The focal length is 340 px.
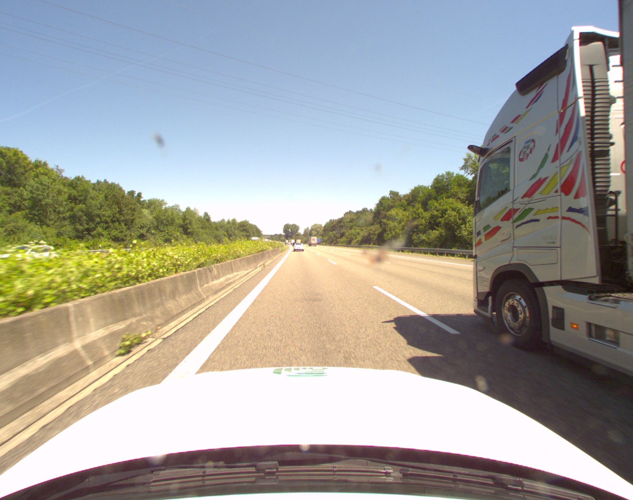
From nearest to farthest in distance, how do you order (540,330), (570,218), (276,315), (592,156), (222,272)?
(592,156), (570,218), (540,330), (276,315), (222,272)

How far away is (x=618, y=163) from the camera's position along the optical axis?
3.39 meters

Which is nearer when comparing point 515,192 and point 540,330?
point 540,330

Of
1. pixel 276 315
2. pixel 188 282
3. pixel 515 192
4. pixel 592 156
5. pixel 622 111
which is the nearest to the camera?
pixel 622 111

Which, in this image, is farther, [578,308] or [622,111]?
[578,308]

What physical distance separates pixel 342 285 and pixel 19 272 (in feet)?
30.6

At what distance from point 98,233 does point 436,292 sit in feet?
153

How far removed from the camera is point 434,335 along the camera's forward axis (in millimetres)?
5635

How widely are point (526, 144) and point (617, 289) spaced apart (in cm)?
218

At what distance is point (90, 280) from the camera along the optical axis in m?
4.63

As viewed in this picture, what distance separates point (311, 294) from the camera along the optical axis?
1004 cm

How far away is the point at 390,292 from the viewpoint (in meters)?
10.3

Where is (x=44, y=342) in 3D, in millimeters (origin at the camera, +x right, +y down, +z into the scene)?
(-2929, 976, 3459)

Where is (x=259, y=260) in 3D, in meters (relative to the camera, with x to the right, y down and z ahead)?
(-4.04, 0.68, 22.91)

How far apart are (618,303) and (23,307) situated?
5.98 metres

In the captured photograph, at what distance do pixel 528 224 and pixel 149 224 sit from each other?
64825 millimetres

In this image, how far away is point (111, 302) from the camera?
187 inches

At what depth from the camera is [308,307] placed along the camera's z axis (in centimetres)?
808

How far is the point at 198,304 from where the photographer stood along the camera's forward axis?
27.3 ft

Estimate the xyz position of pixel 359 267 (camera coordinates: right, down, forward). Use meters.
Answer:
(2.39, 0.99, 20.32)

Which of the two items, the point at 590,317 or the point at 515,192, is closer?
the point at 590,317

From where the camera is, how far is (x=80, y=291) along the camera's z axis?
4.43 m

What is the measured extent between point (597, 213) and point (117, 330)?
240 inches
